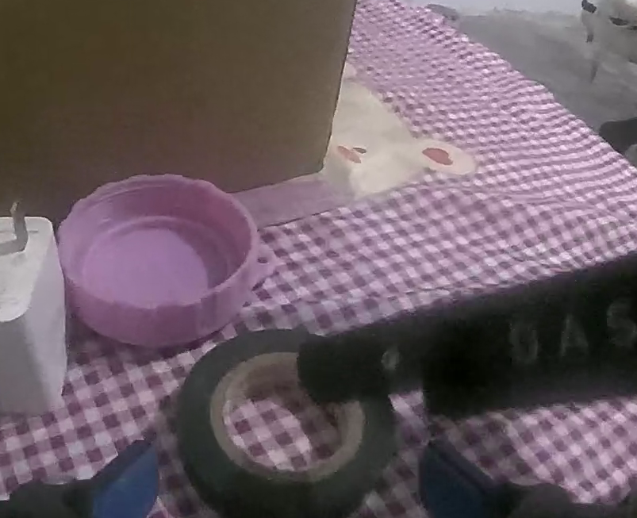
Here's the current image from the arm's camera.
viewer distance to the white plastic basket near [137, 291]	Not found
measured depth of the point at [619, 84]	187.7 centimetres
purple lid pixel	[160, 267]
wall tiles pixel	Not found
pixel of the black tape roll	[283, 490]
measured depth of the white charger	14.2 centimetres
